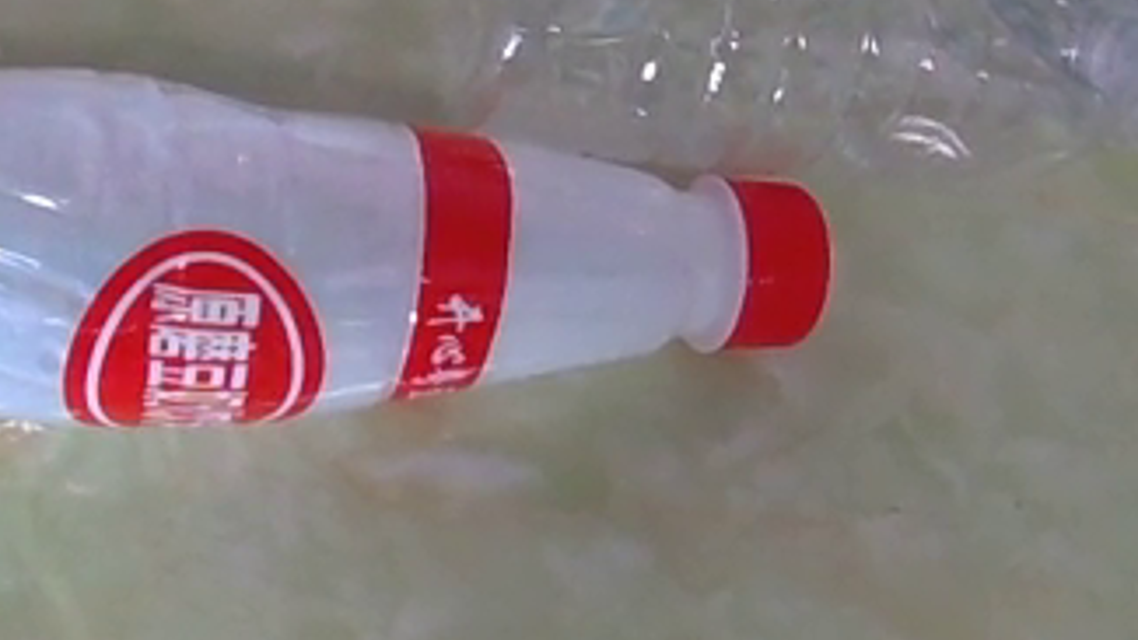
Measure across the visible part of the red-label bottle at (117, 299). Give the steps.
Real size ≈ 5.1 cm
Opposite edges: (117, 425), (119, 78)
Size in pixels = √((119 − 117)² + (425 − 78)²) = 347 px
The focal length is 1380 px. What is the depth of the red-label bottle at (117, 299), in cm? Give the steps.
Depth = focal length × real size / size in pixels = 1380 × 5.1 / 347 = 20.3 cm
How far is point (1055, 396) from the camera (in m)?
0.27
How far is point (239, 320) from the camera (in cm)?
19.6
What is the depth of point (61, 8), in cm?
25.7
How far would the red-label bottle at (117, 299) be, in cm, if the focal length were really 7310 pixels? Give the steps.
Depth = focal length × real size / size in pixels = 7310 × 5.1 / 347 = 107.4 cm
